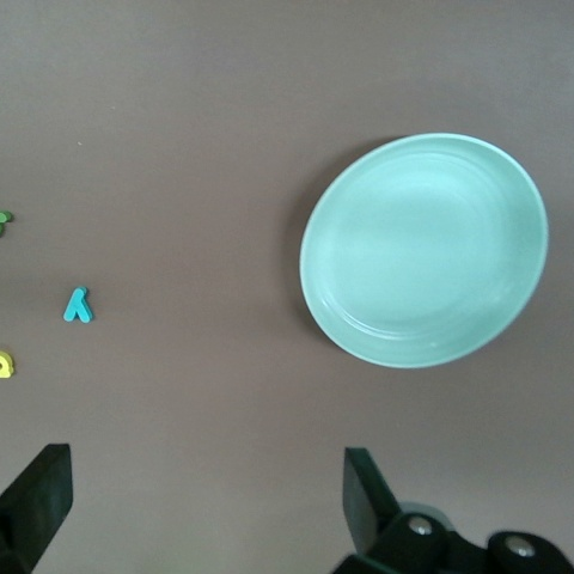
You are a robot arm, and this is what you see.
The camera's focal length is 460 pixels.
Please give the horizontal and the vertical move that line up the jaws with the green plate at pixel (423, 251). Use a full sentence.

In the wrist camera view, aligning the jaws with the green plate at pixel (423, 251) takes a move of 16.9 cm right and 6.4 cm up.

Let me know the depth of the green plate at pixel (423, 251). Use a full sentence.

Along the camera's viewing axis, the green plate at pixel (423, 251) is 39.5 cm out.

